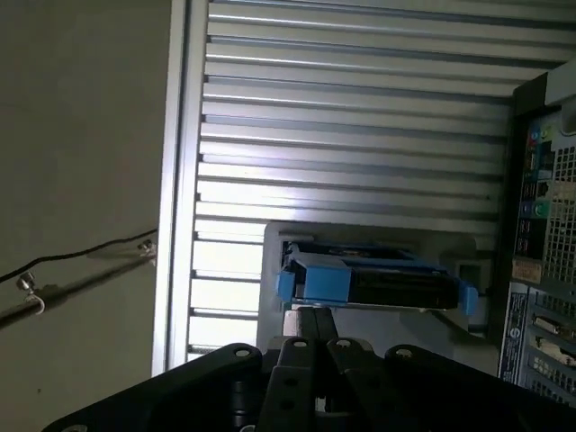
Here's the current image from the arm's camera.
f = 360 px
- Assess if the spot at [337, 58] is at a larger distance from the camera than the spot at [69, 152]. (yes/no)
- no
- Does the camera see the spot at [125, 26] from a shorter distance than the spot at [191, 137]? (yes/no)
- no
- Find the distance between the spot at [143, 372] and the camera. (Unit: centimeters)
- 119.4 centimeters
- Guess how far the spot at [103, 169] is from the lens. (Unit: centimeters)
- 115.9 centimeters
